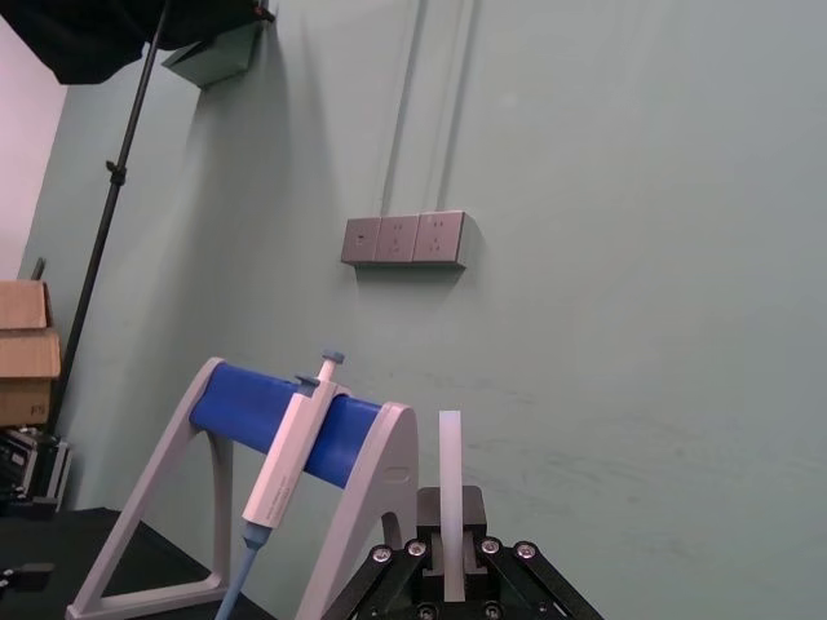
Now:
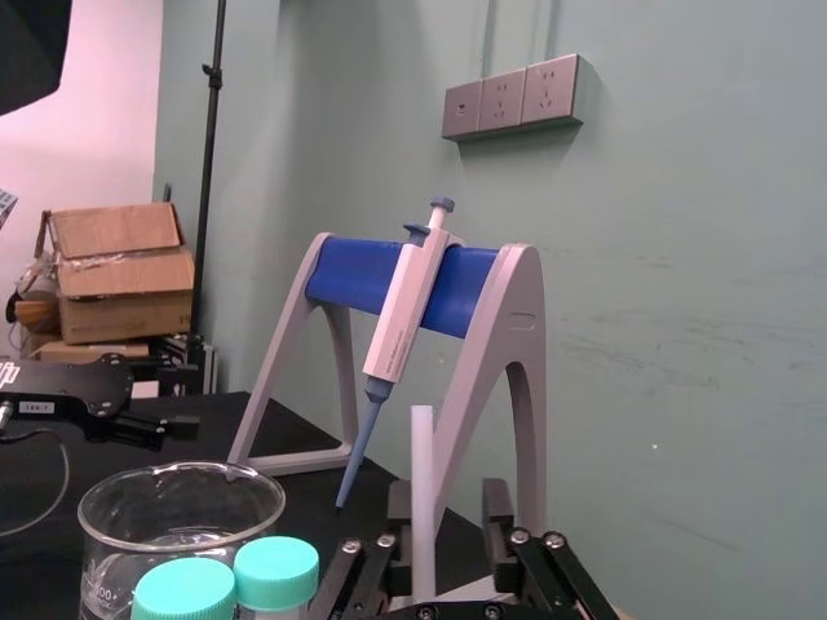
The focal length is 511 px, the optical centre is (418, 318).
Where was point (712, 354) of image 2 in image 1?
[568, 486]
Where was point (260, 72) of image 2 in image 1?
[166, 168]
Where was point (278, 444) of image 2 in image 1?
[138, 576]
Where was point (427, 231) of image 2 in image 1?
[316, 383]
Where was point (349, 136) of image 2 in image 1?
[251, 244]
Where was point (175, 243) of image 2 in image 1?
[40, 325]
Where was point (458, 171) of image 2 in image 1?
[353, 292]
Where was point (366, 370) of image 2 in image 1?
[246, 515]
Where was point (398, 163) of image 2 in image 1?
[297, 277]
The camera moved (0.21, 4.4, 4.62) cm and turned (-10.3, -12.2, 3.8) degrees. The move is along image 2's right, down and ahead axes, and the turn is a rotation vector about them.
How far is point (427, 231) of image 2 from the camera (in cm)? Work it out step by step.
Match in image 1: (316, 383)
Lens distortion: small
Corrected for the turn = (316, 383) rotated by (10.3, 12.2, -3.8) degrees = (428, 293)
Disparity in y = 293 - 231 = 62 px
Pixels from centre = 293 - 318 = -25 px
Depth = (focal length * move down - pixels from centre * move ahead) / disparity = (511 * 4.4 - (-25) * 4.62) / 62 = (2248.4 - (-115.5)) / 62 = 2363.9 / 62 = 38.1 cm
